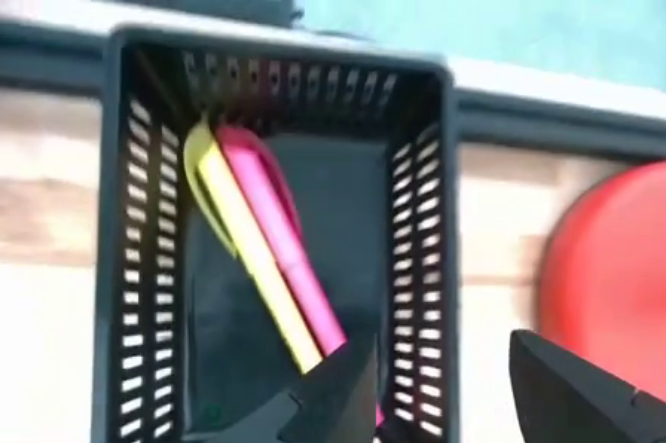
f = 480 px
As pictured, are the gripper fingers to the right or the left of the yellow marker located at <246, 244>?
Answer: right
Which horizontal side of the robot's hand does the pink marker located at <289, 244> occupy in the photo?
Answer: left
